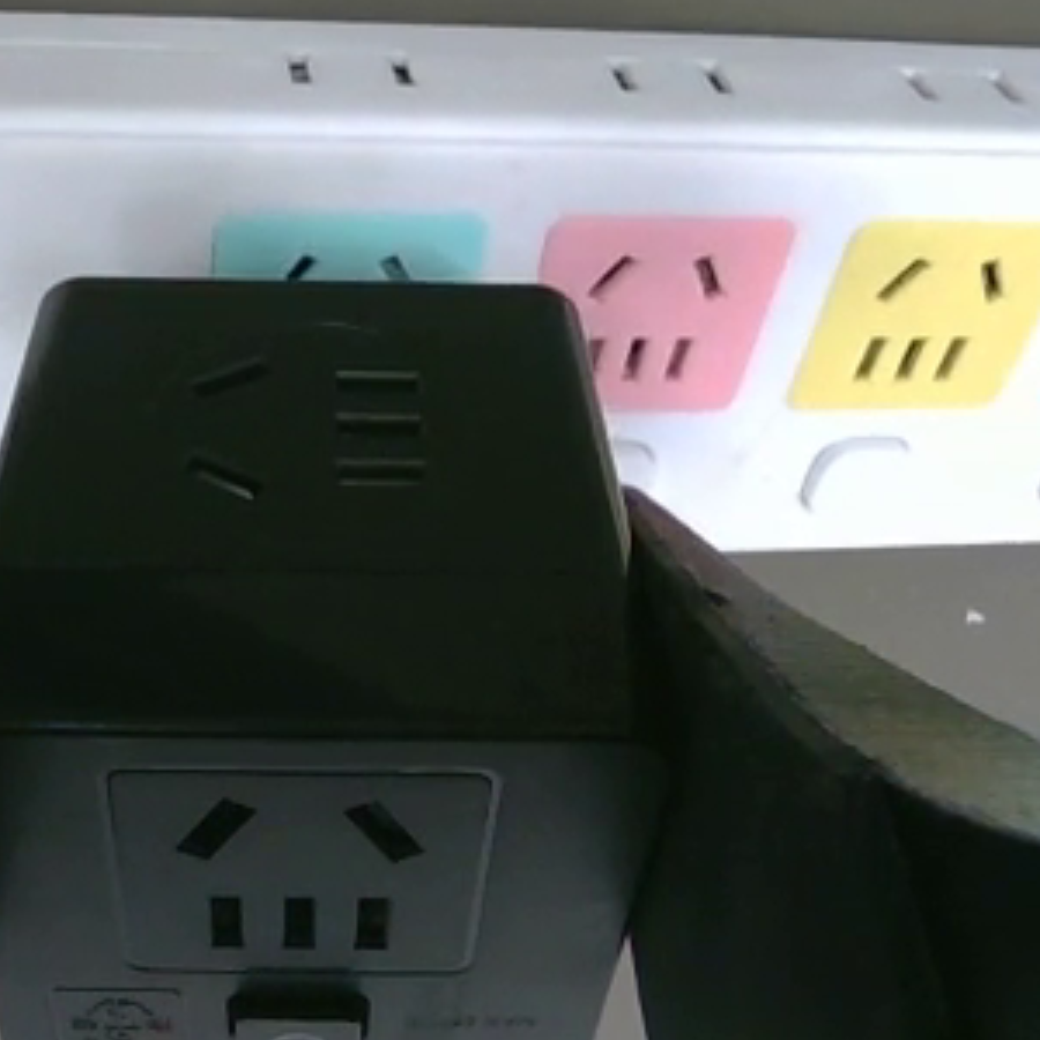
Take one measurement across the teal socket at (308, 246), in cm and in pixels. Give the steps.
Physical size ≈ 3.5 cm
Edge pixels: (213, 246), (487, 246)
Apparent size = 487 − 213 = 274 px
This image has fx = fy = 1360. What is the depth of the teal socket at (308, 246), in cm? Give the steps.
Distance = focal length × physical size ÷ apparent size = 1360 × 3.5 ÷ 274 = 17.4 cm
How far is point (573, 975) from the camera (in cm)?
12.2
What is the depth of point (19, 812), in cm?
10.7
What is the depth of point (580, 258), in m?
0.176
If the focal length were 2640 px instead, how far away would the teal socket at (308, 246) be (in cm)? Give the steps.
Distance = focal length × physical size ÷ apparent size = 2640 × 3.5 ÷ 274 = 33.7 cm
